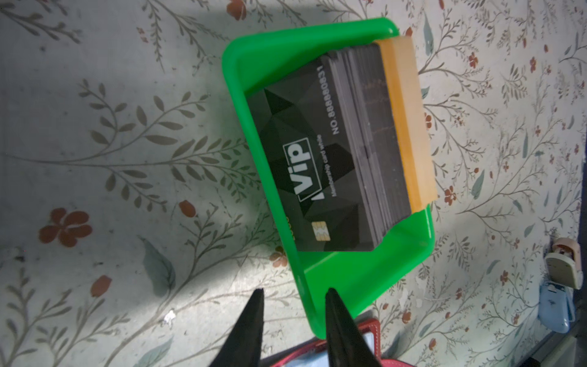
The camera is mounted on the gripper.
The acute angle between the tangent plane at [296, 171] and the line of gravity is 36 degrees.
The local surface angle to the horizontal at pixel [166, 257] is 0 degrees.
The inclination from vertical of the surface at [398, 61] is 88 degrees.
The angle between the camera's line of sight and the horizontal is 66 degrees.
